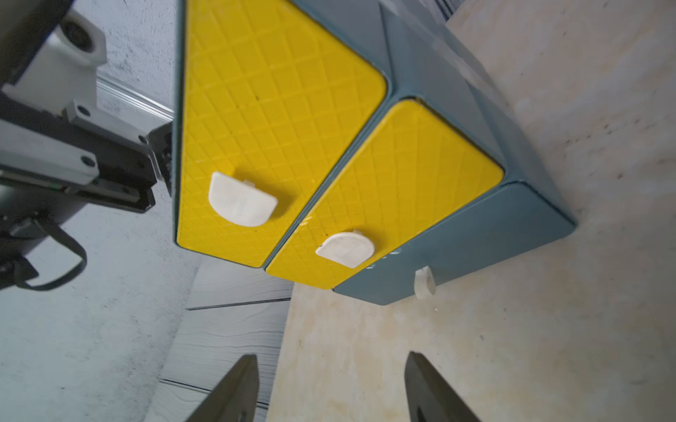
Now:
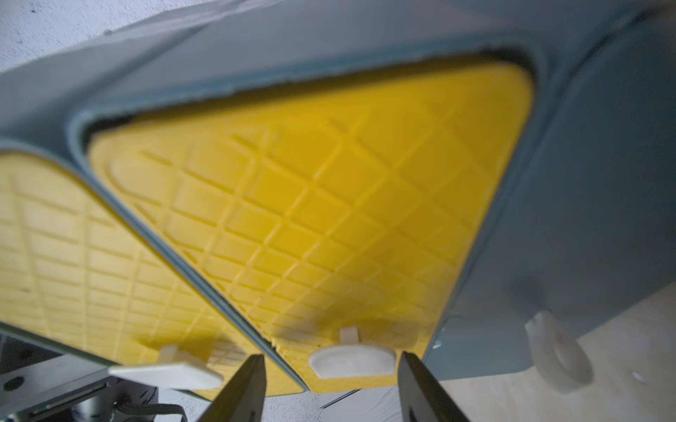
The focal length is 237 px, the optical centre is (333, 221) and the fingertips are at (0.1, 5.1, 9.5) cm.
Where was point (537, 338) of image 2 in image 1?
[420, 276]
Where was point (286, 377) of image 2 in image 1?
[271, 248]
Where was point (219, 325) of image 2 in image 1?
[306, 188]
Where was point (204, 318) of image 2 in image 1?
[308, 179]
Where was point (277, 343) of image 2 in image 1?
[308, 220]
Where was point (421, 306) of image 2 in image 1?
[400, 235]
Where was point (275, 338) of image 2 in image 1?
[312, 216]
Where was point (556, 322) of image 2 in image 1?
[430, 272]
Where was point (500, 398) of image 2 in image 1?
[356, 323]
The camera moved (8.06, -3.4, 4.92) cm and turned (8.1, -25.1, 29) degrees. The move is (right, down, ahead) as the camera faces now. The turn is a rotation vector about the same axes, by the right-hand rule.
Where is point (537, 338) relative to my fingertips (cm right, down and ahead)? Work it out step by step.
In image 1: (420, 276)
Lens distortion: small
Without the rotation = (420, 276) rotated by (-8.1, 25.1, -29) degrees = (611, 235)
Parallax in y = 235 - 338 = -103 px
Pixels from centre = 235 - 221 = 14 px
Depth = (focal length × move down - pixels from centre × move ahead) / parallax = (237 × (-3.4) - 14 × 4.92) / (-103) = (-805.8 - 68.88) / (-103) = -874.68 / (-103) = 8.5 cm
Right of the camera ≈ 7.3 cm
Down from the camera ≈ 3.9 cm
From the fingertips = (right, down, depth) - fingertips = (7.3, 3.9, 8.5) - (0.1, 5.1, 9.5) = (7.2, -1.2, -1.0) cm
Would the fingertips close on that exact spot? no
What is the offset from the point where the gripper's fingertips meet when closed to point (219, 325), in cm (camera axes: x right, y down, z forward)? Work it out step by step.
In image 1: (306, 188)
Lens distortion: small
Without the rotation = (306, 188) rotated by (-8.1, 25.1, -29) degrees = (403, 211)
Parallax in x = 403 - 219 = 184 px
Pixels from centre = 403 - 333 = 70 px
Depth = (focal length × move right - pixels from centre × move ahead) / parallax = (237 × 8.06 - 70 × 4.92) / 184 = (1910.22 - 344.4) / 184 = 1565.82 / 184 = 8.5 cm
Right of the camera ≈ -4.1 cm
Down from the camera ≈ 3.5 cm
From the fingertips = (right, down, depth) - fingertips = (-4.1, 3.5, 8.5) - (0.1, 5.1, 9.5) = (-4.2, -1.6, -1.0) cm
Would the fingertips close on that exact spot? no
